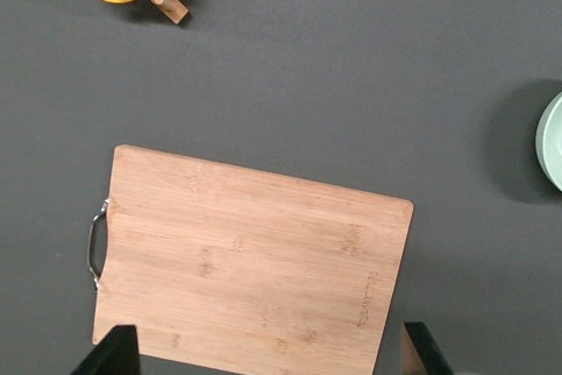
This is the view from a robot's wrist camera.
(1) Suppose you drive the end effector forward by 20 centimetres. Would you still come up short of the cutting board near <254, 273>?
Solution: yes
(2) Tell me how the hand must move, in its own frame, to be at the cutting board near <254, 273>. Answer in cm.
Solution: 4.3 centimetres left / 7.2 centimetres down / 34.5 centimetres forward
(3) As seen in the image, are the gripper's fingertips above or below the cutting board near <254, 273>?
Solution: below
